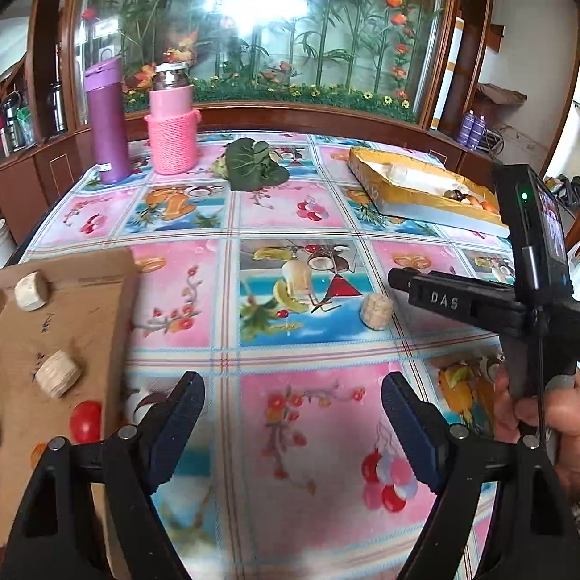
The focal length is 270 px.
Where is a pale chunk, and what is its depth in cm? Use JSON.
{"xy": [375, 310], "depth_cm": 21.3}
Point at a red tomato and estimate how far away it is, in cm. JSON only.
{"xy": [86, 420], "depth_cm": 11.7}
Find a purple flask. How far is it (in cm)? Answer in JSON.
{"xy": [105, 122], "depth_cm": 28.5}
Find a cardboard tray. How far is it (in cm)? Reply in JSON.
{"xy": [84, 289], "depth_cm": 20.8}
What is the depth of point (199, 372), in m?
0.18
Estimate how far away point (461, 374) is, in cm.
20.1
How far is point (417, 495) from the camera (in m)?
0.13
